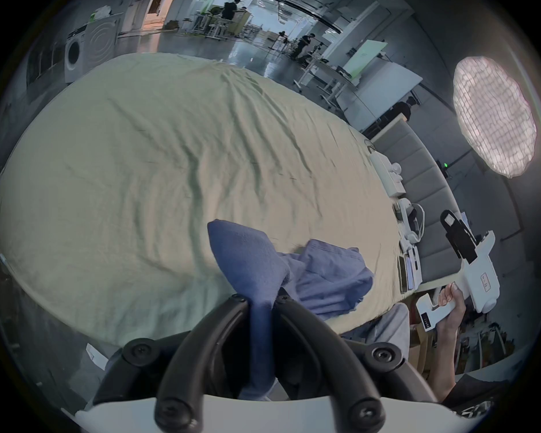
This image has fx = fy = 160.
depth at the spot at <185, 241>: 226 millimetres
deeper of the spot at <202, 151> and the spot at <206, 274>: the spot at <202, 151>
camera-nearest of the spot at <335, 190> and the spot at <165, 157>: the spot at <165, 157>
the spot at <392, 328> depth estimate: 346 millimetres
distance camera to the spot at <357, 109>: 2559 millimetres
